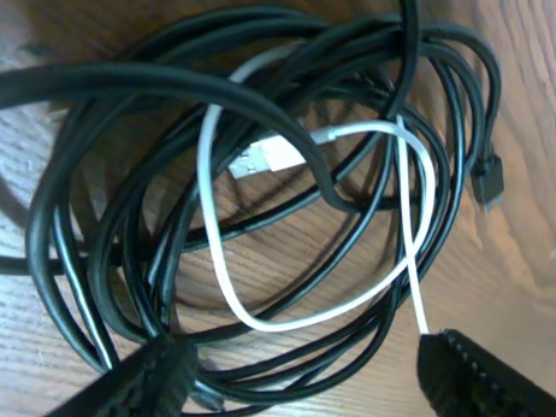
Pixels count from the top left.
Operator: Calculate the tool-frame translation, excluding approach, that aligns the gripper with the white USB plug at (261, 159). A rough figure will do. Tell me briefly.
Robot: 0.01 metres left and 0.03 metres up, then it's aligned.
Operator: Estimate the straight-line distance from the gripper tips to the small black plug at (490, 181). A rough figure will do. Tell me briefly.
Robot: Around 0.15 metres, I'd say.
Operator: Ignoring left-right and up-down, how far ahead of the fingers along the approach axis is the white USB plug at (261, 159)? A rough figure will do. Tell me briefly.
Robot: Roughly 0.05 metres.
